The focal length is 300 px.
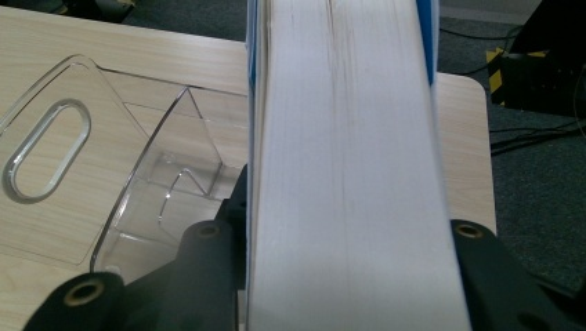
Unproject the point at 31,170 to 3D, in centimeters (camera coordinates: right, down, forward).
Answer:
(-29.3, 0.6, 33.4)

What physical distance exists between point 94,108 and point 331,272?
251mm

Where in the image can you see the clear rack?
[102,173]

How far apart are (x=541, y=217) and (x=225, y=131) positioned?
1.153 metres

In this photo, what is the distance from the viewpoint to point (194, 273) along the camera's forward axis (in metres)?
0.064

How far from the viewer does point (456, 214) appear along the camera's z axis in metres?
0.302

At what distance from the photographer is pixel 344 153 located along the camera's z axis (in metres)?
0.072

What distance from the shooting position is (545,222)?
3.288 feet

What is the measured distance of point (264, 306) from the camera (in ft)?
0.197

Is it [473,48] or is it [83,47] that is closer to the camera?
[83,47]

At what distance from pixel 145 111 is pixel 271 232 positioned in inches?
9.66

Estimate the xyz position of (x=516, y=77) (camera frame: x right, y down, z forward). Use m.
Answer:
(0.968, -0.377, 1.288)

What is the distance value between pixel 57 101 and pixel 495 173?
4.187 ft

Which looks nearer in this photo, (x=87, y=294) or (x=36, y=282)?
(x=87, y=294)

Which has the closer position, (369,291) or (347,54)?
(369,291)

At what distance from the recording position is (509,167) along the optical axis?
1107 millimetres

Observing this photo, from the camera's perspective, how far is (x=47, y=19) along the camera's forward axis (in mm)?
461

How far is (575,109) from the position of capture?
121.1 centimetres
